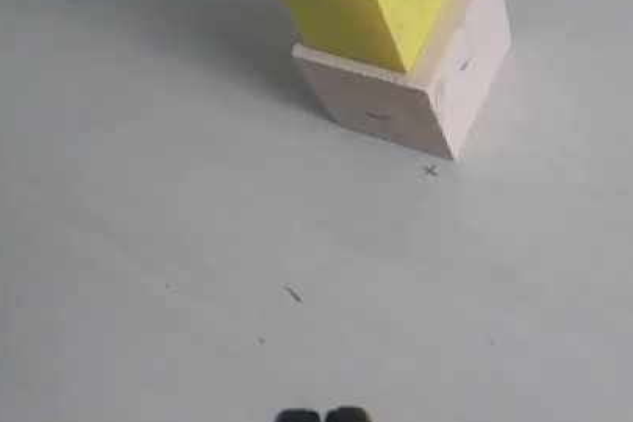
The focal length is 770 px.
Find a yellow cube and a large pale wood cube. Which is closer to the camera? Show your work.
Yellow cube: at (375, 17), depth: about 33.7 cm
Large pale wood cube: at (421, 110), depth: about 39.5 cm
Compare the depths: 33.7 < 39.5
Answer: yellow cube
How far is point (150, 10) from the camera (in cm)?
56.5
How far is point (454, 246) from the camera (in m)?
0.42
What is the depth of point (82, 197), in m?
0.53
